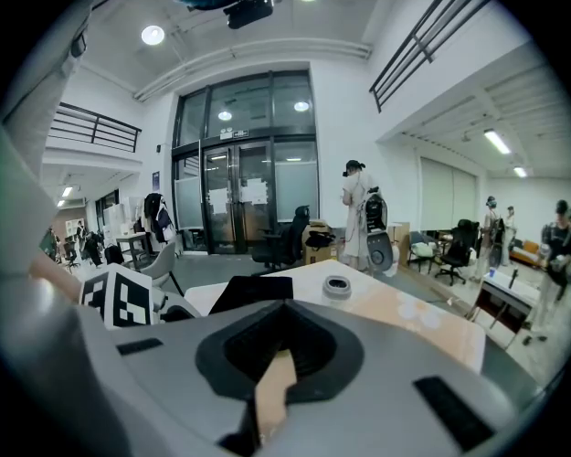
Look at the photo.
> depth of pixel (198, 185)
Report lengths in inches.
110 in
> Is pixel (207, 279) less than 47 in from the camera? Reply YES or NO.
NO
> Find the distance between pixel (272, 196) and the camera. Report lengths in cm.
274 cm
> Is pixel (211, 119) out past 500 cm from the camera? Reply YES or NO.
NO
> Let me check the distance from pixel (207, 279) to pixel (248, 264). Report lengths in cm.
77 cm
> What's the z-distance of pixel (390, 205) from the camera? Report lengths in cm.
237 cm
